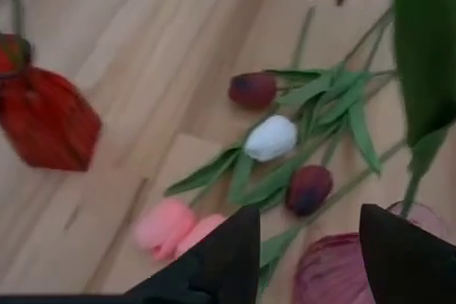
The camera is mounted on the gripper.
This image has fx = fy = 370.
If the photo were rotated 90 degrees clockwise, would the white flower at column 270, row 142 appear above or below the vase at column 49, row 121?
below
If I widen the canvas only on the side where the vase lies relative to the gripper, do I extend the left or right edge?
left
